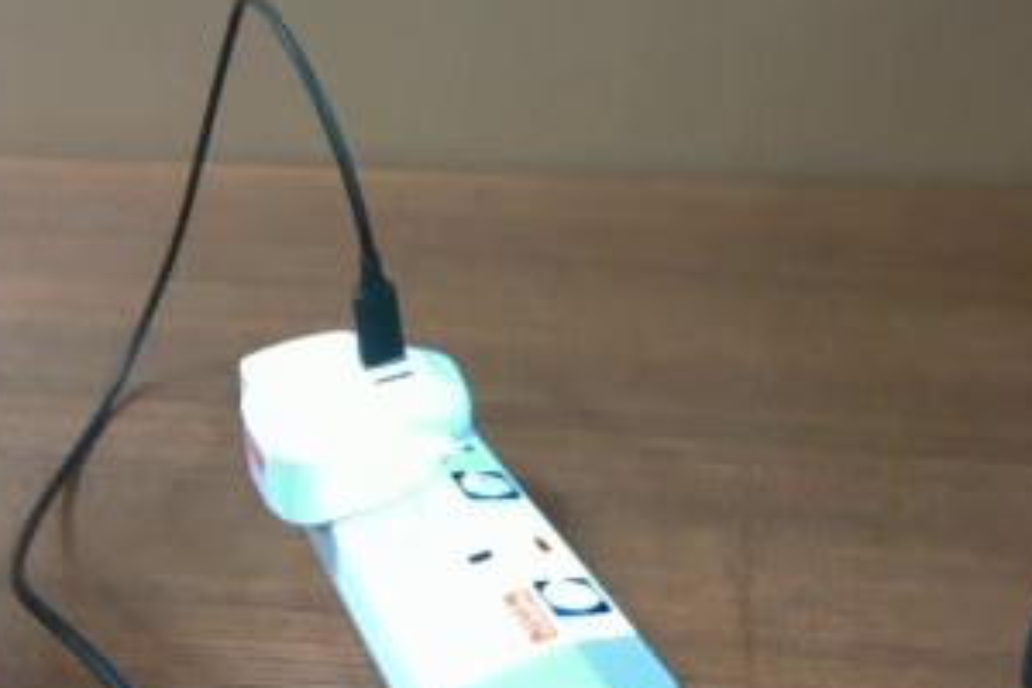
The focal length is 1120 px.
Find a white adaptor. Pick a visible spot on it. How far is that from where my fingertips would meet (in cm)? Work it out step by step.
Where the fingertips would meet: pixel (489, 609), depth ≈ 9.5 cm
White adaptor: pixel (528, 682), depth ≈ 28.5 cm
Ahead = object depth - fingertip depth = 28.5 - 9.5 = 19.0 cm
Right of the fingertips ≈ 1.0 cm
Down from the fingertips ≈ 8.9 cm
Straight-line distance = √(ahead² + right² + down²) = √(19.0² + 1.0² + 8.9²) = 21.0 cm
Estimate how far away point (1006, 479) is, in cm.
39.7
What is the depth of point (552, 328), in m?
0.487
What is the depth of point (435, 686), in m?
0.285
